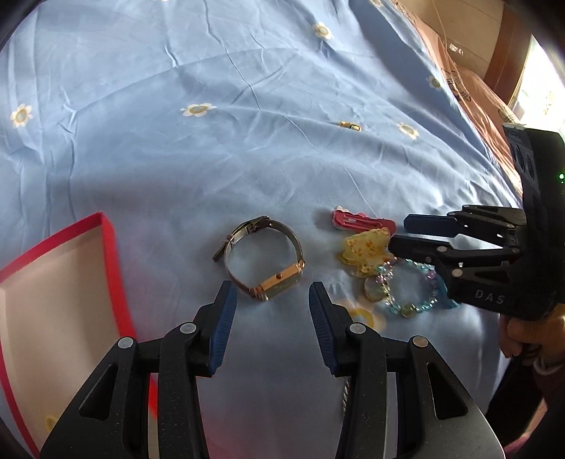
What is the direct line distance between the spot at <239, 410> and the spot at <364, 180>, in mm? Somewhere around 224 mm.
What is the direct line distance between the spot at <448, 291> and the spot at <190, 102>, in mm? Somewhere around 360 mm.
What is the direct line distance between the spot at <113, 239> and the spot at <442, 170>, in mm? Somewhere around 395 mm.
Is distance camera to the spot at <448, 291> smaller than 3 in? nope
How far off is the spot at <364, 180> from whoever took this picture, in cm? Somewhere near 20 cm.
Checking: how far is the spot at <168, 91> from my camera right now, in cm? It's 26 cm away.
